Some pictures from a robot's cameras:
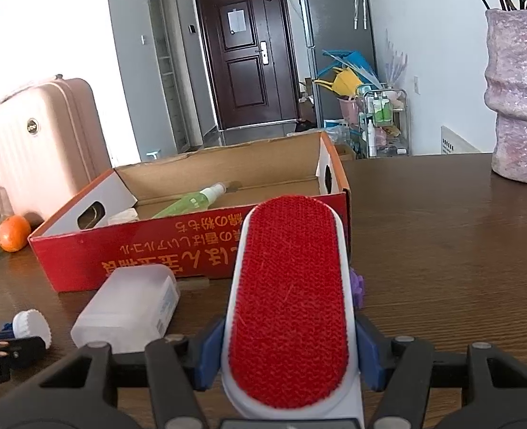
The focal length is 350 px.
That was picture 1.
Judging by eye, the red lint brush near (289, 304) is 13.0 centimeters from the camera.
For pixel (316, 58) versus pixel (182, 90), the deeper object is pixel (182, 90).
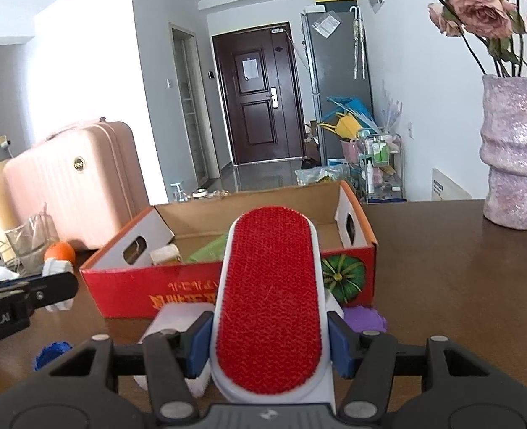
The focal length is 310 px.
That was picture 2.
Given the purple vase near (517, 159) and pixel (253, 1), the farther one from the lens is pixel (253, 1).
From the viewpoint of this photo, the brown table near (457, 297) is 28.0 centimeters away.
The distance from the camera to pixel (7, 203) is 54.9 centimeters.
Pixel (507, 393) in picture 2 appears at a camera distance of 4.6 centimeters.
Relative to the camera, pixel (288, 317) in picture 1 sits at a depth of 12.6 centimeters.
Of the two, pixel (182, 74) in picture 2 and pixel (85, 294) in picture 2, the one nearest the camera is pixel (85, 294) in picture 2.
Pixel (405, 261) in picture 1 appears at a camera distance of 29.8 centimeters.
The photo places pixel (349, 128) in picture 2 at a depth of 245.0 centimeters.
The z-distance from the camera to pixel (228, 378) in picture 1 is 10.9 centimeters.
